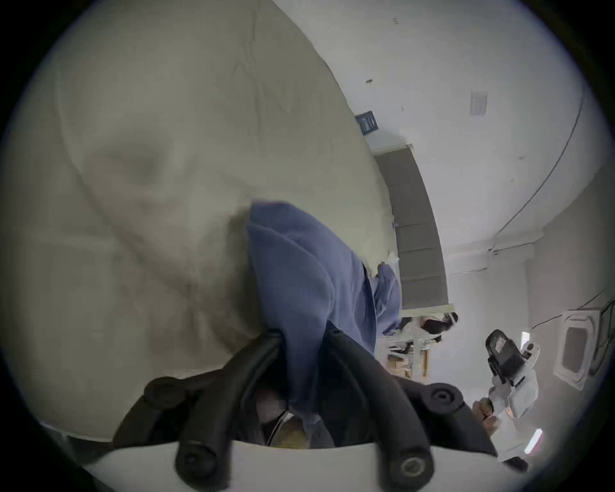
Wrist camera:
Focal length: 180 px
what is distance of the point at column 447, row 355 to the camera
(Unit: millimeters) Return JSON.

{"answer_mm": 3482}

Does the point at column 368, row 135 appear closer to the camera than the point at column 363, row 210 in this picture? Return JSON.

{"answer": false}

If I'm looking through this camera, how far away is the point at column 401, row 175 in millimeters? Return JSON.

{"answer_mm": 1092}

